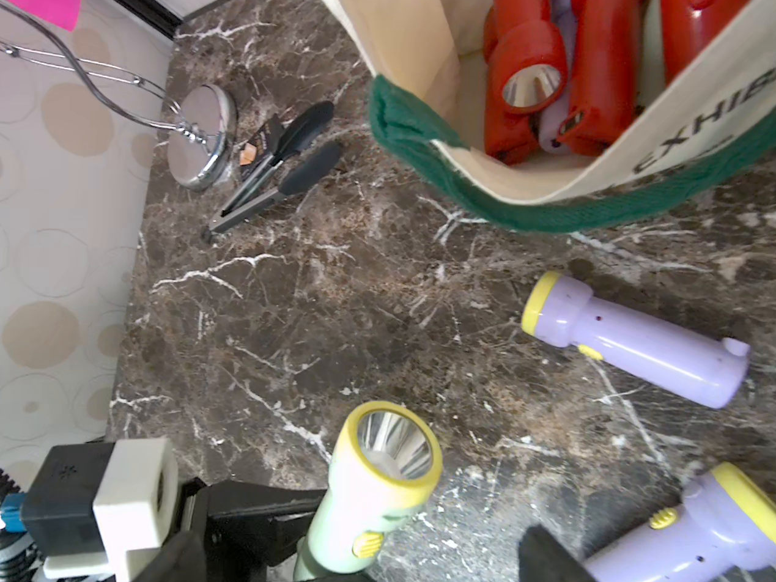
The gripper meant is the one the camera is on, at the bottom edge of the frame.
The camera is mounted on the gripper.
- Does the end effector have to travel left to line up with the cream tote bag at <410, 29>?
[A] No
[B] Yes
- A
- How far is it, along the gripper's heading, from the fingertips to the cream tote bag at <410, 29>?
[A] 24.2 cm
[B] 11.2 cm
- A
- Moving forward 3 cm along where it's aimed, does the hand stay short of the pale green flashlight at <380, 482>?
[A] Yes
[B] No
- A
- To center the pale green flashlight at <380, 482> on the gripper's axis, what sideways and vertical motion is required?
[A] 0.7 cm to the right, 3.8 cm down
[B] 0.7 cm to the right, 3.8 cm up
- A
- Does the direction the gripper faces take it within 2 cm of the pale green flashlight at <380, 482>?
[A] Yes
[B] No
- B
